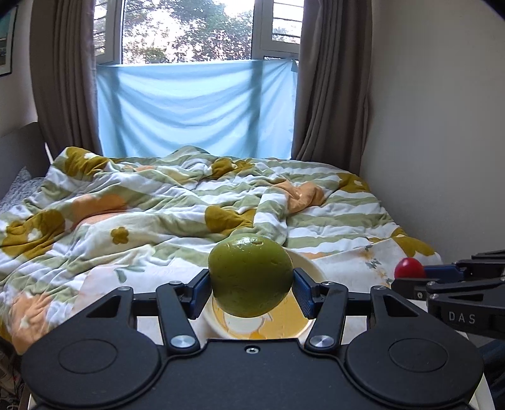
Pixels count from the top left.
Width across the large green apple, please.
1.8 inches
